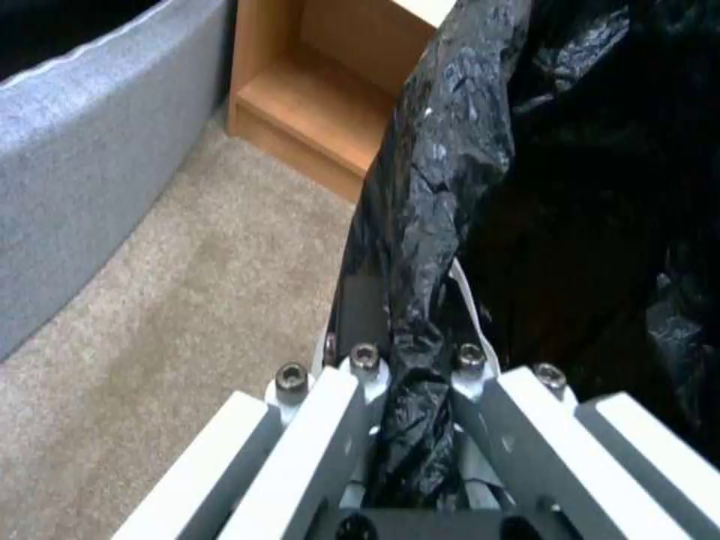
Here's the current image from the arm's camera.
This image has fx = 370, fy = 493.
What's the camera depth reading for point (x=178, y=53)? 469 mm
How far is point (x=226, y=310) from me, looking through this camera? 483 mm
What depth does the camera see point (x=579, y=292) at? 228 mm
